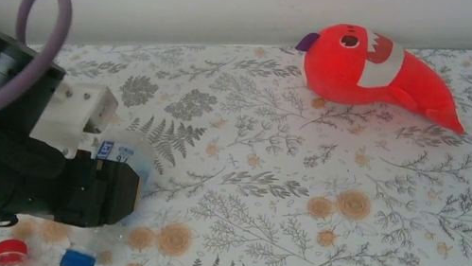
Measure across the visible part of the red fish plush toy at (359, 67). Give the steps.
True span ≈ 19.0 cm
Opposite edges: (304, 53), (449, 90)
Span in the image = √((449 - 304)² + (90 - 53)²) = 150 px
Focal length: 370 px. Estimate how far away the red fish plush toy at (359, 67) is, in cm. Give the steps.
Distance = focal length · true span / span in the image = 370 · 19.0 / 150 = 46.9 cm
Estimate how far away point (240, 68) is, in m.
0.574
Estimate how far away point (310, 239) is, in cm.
42.6
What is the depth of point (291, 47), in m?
0.593
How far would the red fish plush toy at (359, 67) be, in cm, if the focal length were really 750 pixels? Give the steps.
Distance = focal length · true span / span in the image = 750 · 19.0 / 150 = 95.0 cm
